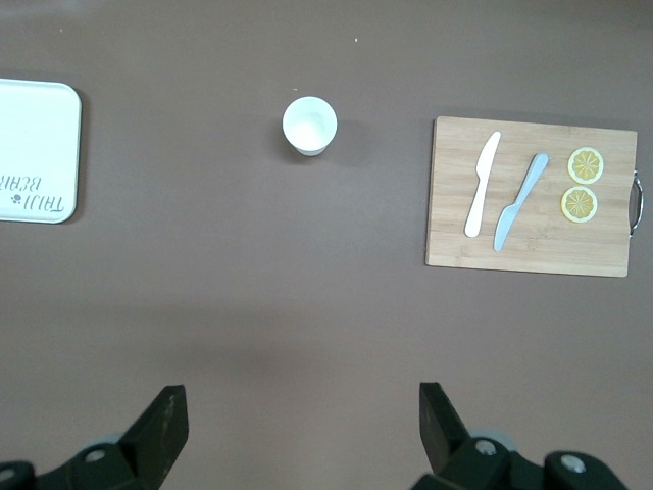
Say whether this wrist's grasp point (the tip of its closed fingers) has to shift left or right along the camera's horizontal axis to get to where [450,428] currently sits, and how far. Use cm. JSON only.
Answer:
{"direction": "right", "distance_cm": 4.6}

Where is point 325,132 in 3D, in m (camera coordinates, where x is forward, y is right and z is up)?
(0.568, -0.004, 0.165)

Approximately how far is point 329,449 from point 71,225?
55.1 centimetres

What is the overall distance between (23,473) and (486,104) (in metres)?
0.699

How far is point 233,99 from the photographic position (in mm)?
632

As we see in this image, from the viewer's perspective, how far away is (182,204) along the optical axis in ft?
2.070

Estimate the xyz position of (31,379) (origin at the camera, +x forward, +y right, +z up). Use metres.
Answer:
(0.628, -0.478, -0.213)

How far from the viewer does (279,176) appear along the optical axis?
2.082 ft

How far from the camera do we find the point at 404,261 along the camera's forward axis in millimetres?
640

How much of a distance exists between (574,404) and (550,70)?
0.553m

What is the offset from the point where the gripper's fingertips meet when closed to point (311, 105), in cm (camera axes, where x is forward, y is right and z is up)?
(39.5, -1.4, 26.0)

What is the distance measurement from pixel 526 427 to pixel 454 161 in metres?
0.452

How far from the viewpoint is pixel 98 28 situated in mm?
625

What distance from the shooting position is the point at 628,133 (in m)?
0.636

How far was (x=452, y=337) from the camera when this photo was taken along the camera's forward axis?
643 mm

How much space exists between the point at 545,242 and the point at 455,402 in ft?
0.978

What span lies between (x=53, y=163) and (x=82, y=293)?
0.693 ft

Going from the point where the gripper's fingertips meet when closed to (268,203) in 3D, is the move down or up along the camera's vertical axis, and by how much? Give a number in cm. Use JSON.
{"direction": "up", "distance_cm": 12.9}

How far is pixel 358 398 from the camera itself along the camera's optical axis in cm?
64.0

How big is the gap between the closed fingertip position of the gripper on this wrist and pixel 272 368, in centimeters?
49.8

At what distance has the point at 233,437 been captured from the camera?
63.6cm

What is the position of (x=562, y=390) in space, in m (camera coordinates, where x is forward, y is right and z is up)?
(0.647, 0.387, -0.238)
